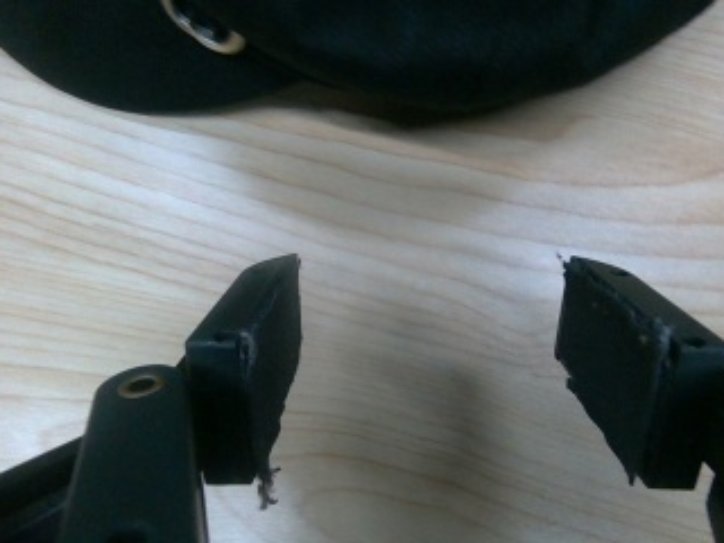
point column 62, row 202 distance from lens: 5.9 in
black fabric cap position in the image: column 376, row 44
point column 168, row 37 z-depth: 5.5 in
